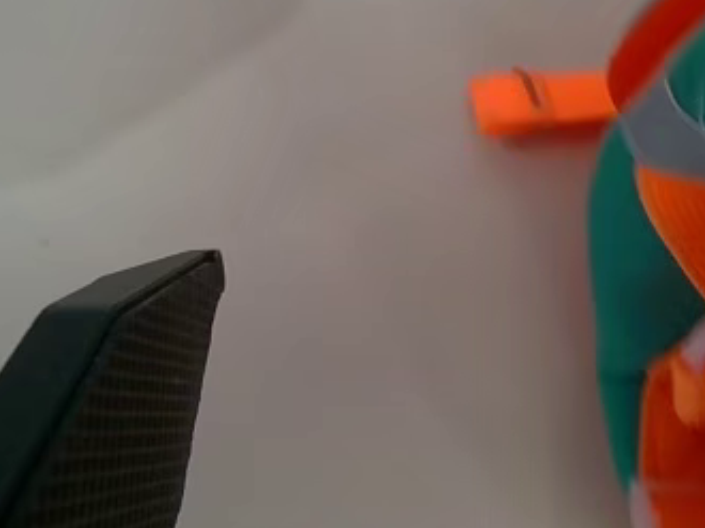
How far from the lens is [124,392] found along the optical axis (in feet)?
0.25

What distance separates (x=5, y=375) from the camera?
0.07 m

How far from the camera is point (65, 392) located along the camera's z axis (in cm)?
6.9

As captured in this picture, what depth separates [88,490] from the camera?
0.07 metres

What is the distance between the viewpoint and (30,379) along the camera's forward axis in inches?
2.79

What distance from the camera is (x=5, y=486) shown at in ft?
0.21

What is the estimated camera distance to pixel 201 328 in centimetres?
10.0
